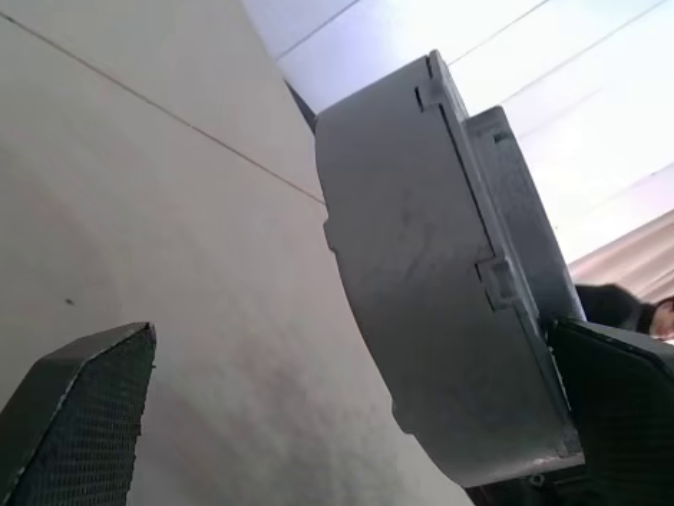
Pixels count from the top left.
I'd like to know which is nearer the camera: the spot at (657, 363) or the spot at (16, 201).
The spot at (657, 363), it seems.
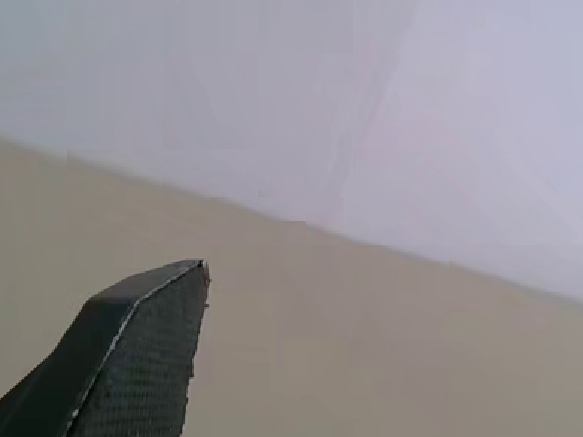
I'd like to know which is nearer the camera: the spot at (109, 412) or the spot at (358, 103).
The spot at (109, 412), it seems.
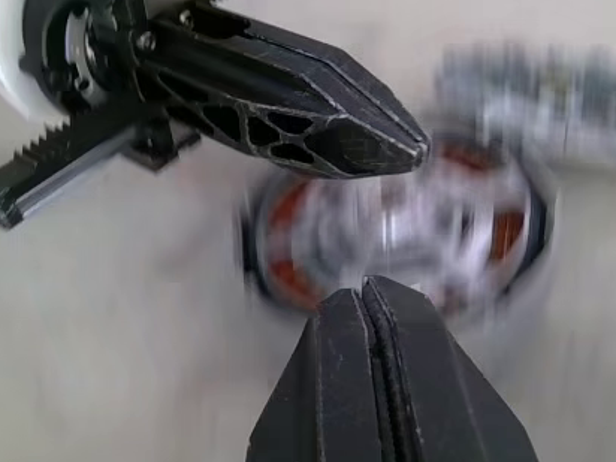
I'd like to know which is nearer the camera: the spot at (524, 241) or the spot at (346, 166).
The spot at (346, 166), it seems.
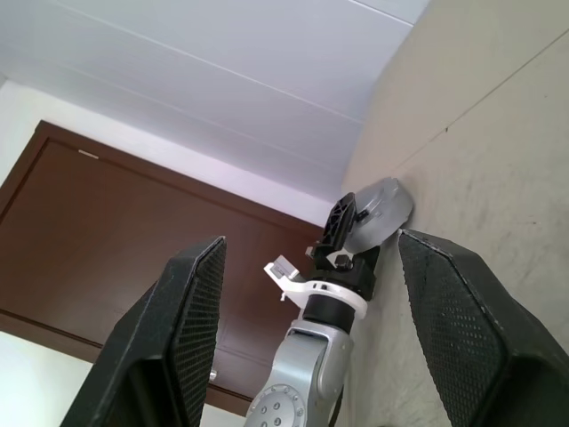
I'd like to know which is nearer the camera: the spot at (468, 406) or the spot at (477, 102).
The spot at (468, 406), it seems.
